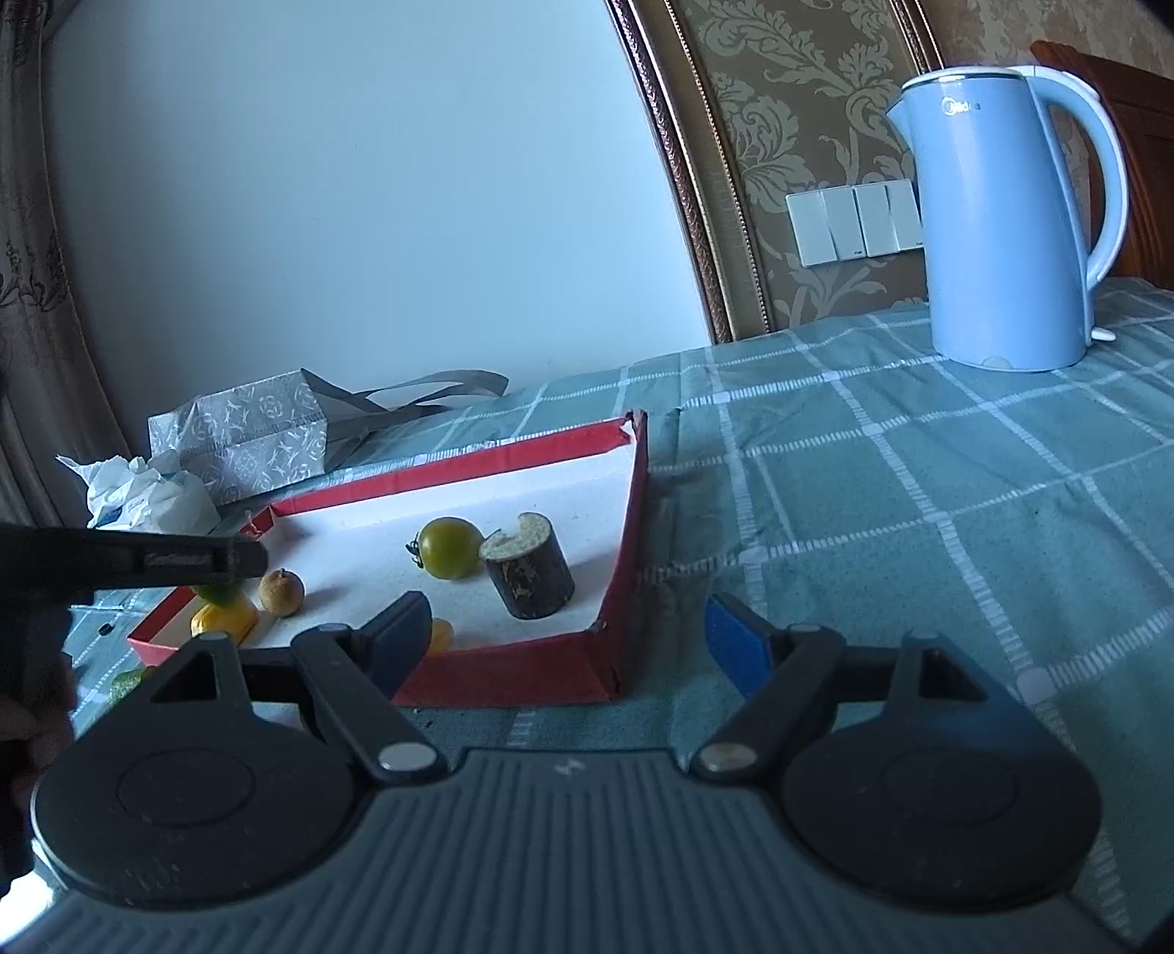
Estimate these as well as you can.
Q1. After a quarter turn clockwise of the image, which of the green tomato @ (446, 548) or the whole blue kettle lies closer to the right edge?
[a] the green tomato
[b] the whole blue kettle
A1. b

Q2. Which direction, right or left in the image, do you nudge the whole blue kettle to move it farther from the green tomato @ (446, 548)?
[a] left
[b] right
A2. b

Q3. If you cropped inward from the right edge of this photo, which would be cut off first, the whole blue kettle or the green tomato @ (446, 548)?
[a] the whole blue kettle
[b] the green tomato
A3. a

